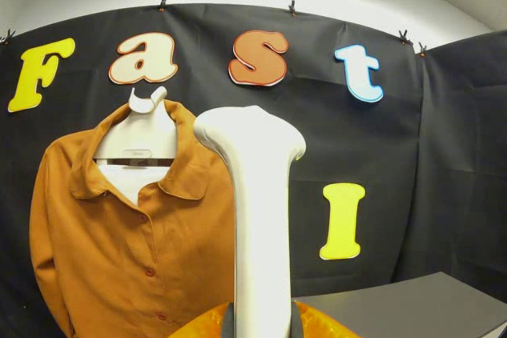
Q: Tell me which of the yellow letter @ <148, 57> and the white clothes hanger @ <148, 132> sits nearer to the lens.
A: The white clothes hanger.
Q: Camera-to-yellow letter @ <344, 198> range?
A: About 88.5 cm.
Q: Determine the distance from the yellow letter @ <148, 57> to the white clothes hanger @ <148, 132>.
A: About 54.8 cm.
